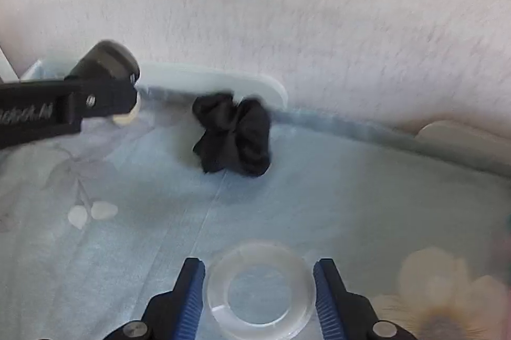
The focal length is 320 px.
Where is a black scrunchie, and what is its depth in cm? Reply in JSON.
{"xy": [231, 134], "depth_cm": 20.9}
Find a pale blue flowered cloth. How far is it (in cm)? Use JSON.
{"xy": [129, 215], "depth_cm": 21.2}
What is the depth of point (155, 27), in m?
0.201
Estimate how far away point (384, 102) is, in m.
0.206
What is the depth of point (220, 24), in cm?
19.0
